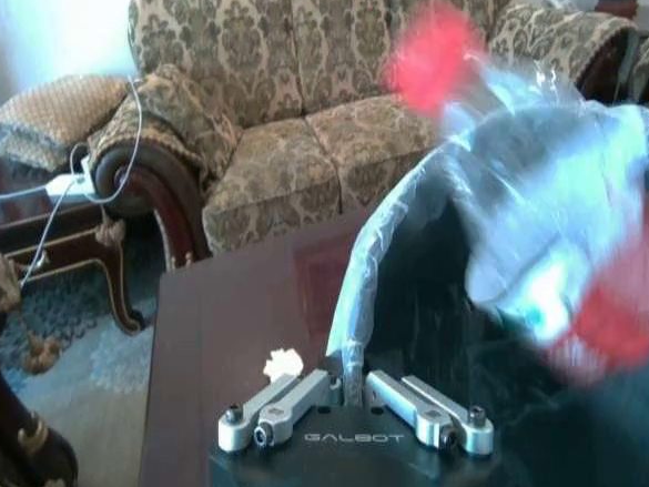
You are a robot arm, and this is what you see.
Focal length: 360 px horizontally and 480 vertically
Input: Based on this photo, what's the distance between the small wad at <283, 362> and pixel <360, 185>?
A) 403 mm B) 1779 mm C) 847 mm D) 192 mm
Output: C)
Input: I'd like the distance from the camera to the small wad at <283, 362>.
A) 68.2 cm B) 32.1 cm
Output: A)
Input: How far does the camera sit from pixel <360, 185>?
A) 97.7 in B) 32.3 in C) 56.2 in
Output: C)
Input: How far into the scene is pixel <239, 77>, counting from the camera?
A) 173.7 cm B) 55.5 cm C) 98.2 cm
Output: A)
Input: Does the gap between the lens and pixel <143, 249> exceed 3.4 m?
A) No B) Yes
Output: A)
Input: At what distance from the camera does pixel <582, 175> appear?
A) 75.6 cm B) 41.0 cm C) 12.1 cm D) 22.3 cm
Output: D)
